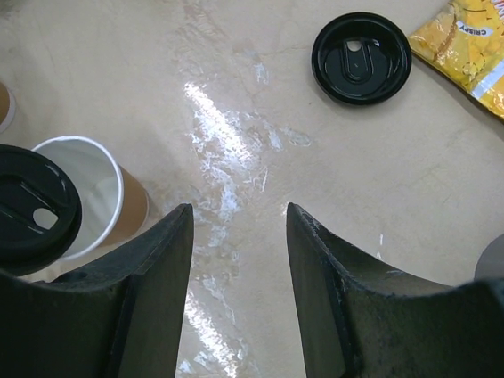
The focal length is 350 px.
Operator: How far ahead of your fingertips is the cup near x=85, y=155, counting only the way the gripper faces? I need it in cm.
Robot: That'd be 10.6 centimeters.
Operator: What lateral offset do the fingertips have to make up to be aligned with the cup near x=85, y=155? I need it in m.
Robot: Close to 0.124 meters to the left.
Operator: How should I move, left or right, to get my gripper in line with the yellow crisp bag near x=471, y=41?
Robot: It's right for the yellow crisp bag near x=471, y=41.
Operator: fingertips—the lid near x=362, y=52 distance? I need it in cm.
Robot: My estimate: 25.7 centimeters.
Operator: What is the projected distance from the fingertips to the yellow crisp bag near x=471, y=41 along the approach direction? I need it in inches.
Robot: Estimated 8.1 inches.
